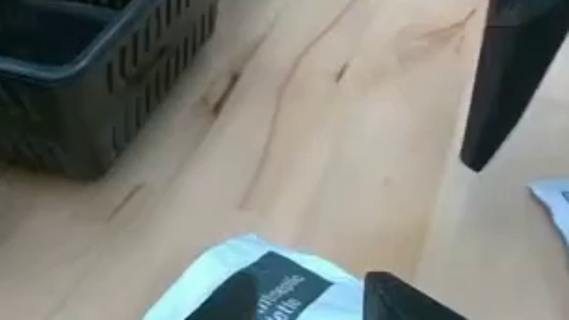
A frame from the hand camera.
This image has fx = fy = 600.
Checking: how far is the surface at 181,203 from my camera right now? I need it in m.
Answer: 0.179 metres
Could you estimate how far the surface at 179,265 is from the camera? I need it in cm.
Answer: 16.2 centimetres
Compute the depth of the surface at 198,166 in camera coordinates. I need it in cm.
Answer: 19.1 centimetres
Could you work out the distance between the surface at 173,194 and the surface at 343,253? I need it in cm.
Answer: 5.4 centimetres
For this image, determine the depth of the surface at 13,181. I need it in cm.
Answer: 18.6 centimetres
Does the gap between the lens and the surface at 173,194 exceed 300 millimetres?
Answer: No
